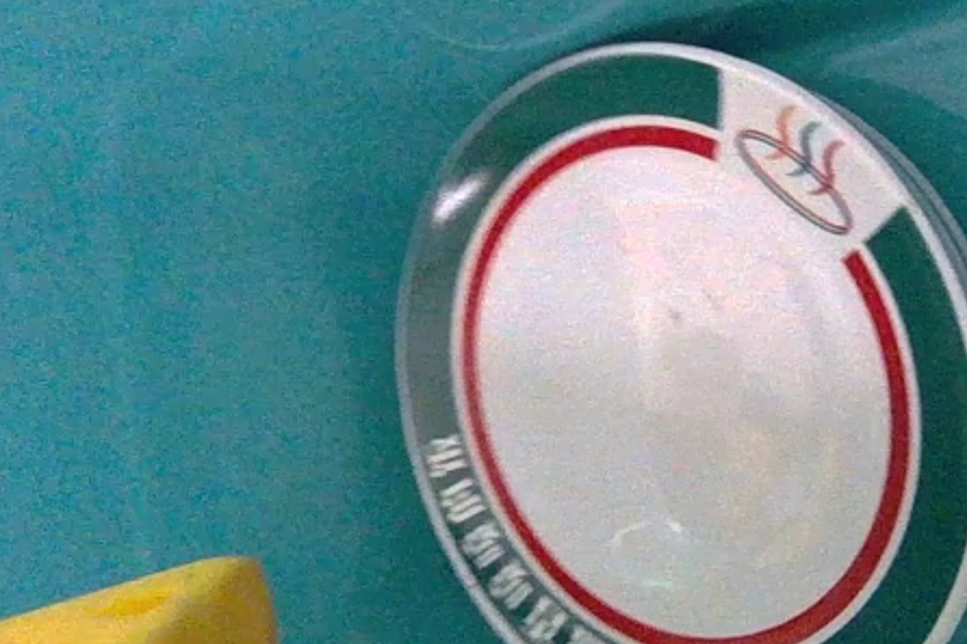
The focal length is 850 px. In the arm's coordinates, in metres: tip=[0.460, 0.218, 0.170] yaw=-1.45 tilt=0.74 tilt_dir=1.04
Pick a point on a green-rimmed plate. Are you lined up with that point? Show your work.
Green-rimmed plate: pixel (703, 387)
Where the gripper would land if it went straight down: (925, 424)
Offset right in the image ≈ -0.062 m
Offset up in the image ≈ 0.001 m
Image right, in the arm's axes = (cos(yaw), sin(yaw)) = (cos(-1.45), sin(-1.45)) = (0.121, -0.993)
Image up, in the arm's axes = (-sin(yaw), cos(yaw)) = (0.993, 0.121)
Move = offset right × image right + offset up × image up = -0.062 × (0.121, -0.993) + 0.001 × (0.993, 0.121) = (-0.007, 0.062) m
Target = tip + move = (0.460, 0.218) + (-0.007, 0.062) = (0.453, 0.280) m
Distance to move = √((-0.007)² + 0.062²) = 0.062 m
Lined up (within 0.02 m)? 0.062 ≥ 0.02, so no
